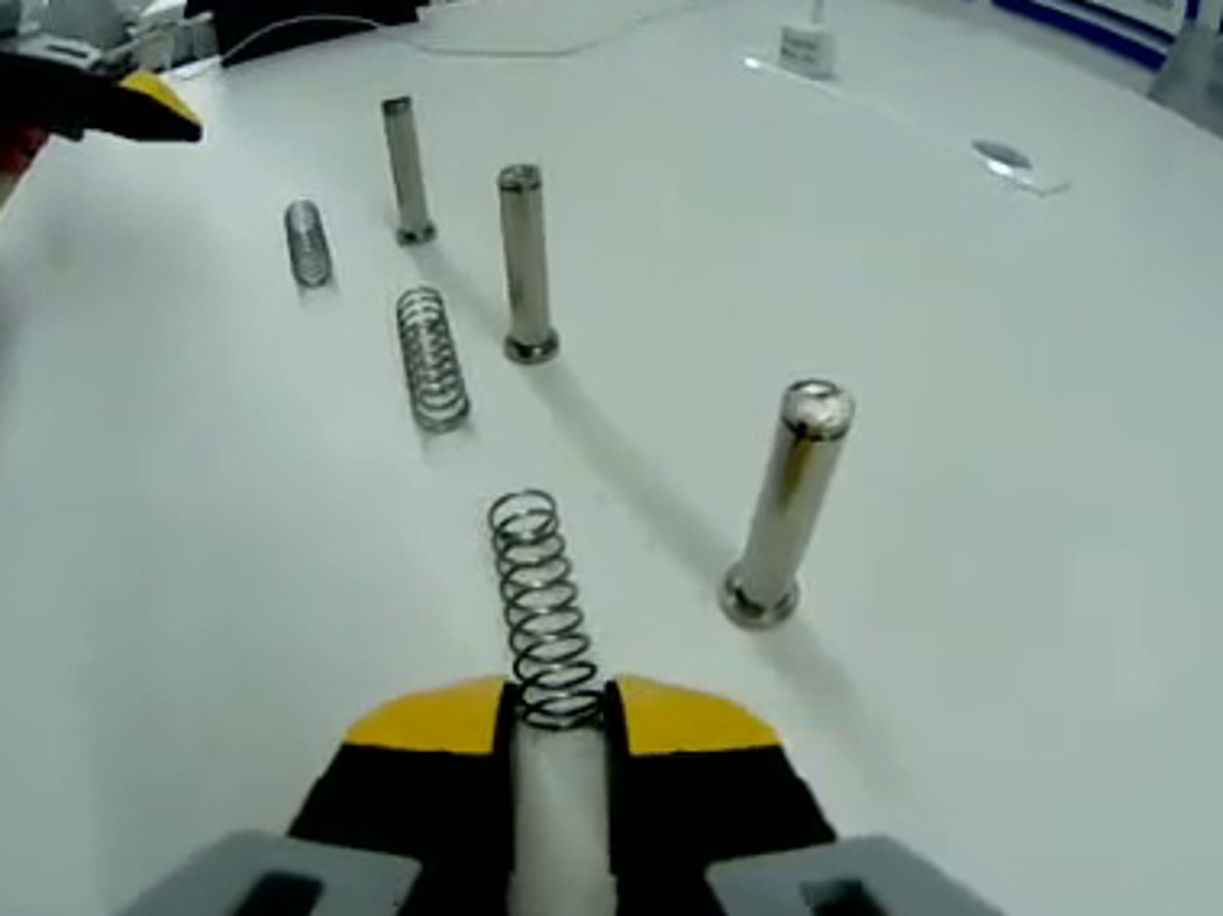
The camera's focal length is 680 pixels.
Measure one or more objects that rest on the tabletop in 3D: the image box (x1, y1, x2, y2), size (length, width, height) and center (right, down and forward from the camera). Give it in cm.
1. silver metal pin: [720, 381, 855, 629], [1.5, 0.9, 5.8], [3.2, 1.3, 12.2] cm

